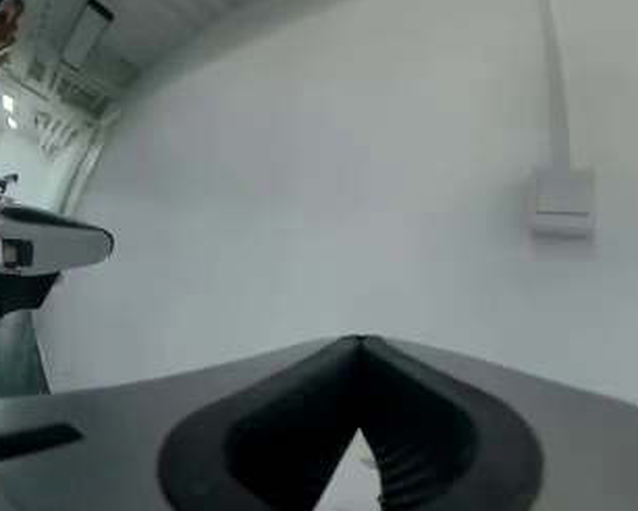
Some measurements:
How far from the camera would you say pixel (483, 7) is?
Options: 484 mm | 328 mm
484 mm
Depth-wise, which is further back, pixel (138, 341) or pixel (464, 262)?
Options: pixel (464, 262) | pixel (138, 341)
pixel (138, 341)
What's the distance to pixel (435, 223) from the camera position?
Options: 804 mm | 468 mm | 272 mm
468 mm
Does the camera see pixel (422, 5) from a shorter distance than pixel (628, 163)?
Options: No | Yes
No
Any idea how far pixel (354, 206) is from pixel (628, 163)?
Options: 2162 mm | 1287 mm | 766 mm | 456 mm
456 mm
